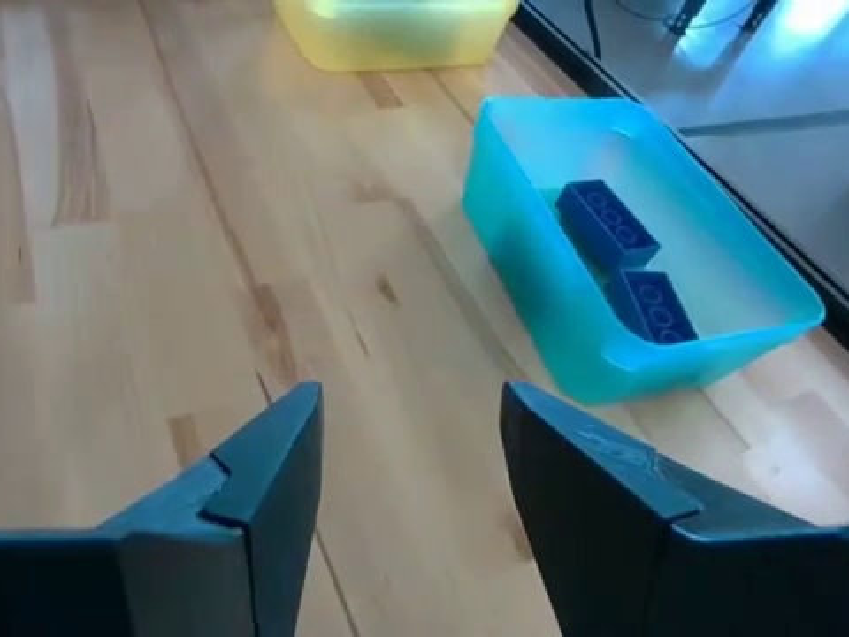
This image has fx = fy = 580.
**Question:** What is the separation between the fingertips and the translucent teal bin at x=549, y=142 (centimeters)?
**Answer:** 31.4

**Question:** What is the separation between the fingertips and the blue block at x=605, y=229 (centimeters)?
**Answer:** 28.6

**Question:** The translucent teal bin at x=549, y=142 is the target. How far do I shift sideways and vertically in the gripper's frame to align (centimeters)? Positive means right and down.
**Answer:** (10.4, -2.9)

